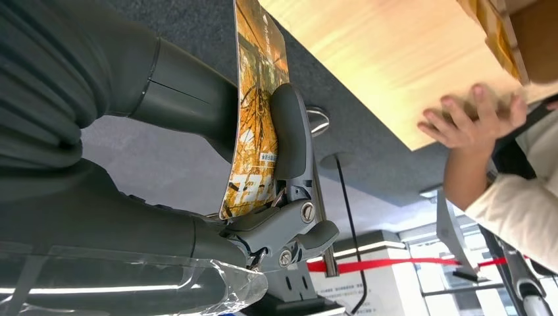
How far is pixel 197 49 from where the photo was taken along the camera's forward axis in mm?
1204

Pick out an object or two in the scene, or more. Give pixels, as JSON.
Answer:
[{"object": "card", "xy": [258, 111]}]

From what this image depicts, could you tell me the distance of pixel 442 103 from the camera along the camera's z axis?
424 mm

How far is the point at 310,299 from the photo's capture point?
106.9 cm

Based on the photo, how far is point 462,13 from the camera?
0.963ft

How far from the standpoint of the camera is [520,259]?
148.1 centimetres

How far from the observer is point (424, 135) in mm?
513

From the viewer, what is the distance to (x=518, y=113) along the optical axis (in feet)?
1.39
